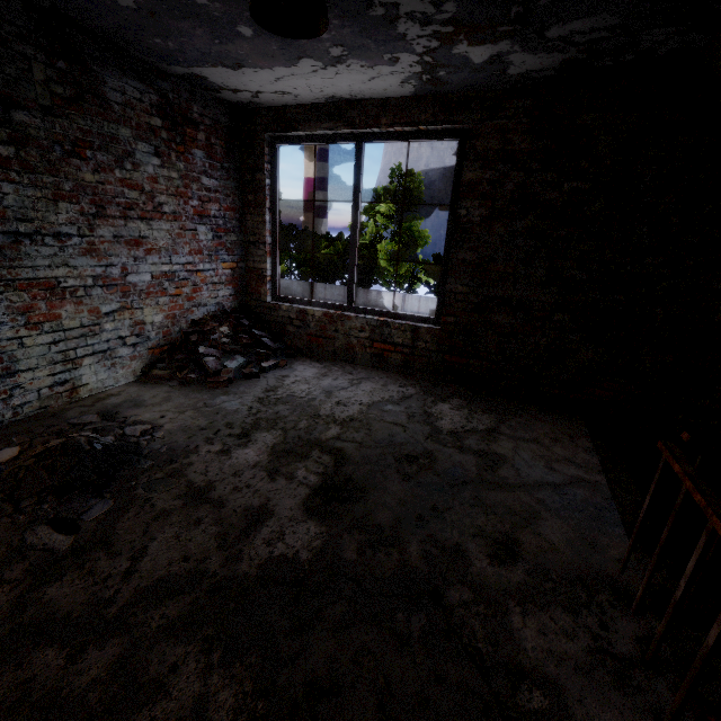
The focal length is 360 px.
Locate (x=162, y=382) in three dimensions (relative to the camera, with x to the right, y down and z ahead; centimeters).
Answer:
(-222, 25, 405)

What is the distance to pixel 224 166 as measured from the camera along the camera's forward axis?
185 inches

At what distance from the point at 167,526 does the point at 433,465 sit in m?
1.90

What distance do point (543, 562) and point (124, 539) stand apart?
7.82 ft

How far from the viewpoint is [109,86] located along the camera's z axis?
3.31 meters

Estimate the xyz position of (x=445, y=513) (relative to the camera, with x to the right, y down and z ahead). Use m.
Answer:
(0.57, 1.02, 2.40)

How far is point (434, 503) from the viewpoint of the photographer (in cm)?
248

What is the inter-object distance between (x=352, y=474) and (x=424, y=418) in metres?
1.22

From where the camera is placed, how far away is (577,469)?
299 centimetres

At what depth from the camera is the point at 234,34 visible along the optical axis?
116 inches

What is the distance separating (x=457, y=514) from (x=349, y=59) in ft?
12.8

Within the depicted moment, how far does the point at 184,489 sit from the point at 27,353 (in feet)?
6.68

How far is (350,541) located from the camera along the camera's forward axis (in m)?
2.12

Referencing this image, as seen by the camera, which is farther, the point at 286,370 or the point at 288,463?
the point at 286,370

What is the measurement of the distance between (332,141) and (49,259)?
130 inches

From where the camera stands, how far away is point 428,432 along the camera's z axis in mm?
3418

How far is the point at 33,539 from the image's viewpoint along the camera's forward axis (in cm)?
198

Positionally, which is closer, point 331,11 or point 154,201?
point 331,11

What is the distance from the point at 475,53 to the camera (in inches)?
118

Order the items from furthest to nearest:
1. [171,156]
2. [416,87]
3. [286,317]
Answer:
[286,317] → [171,156] → [416,87]

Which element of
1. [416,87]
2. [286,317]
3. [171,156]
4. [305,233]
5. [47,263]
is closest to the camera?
[47,263]

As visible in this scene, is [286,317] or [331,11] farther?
[286,317]

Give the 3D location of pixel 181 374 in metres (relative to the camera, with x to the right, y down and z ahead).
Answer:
(-2.03, 0.16, 4.09)
